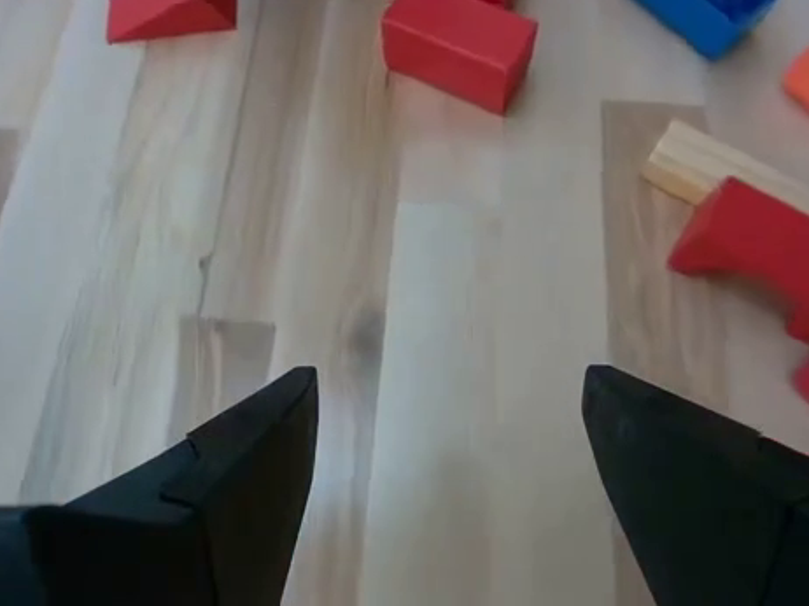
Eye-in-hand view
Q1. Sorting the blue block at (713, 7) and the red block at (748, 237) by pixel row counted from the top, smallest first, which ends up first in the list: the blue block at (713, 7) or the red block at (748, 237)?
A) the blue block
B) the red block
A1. A

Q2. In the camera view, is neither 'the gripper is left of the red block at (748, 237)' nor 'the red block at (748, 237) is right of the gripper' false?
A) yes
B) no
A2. A

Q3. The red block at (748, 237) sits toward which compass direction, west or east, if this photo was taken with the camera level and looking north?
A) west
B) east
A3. B

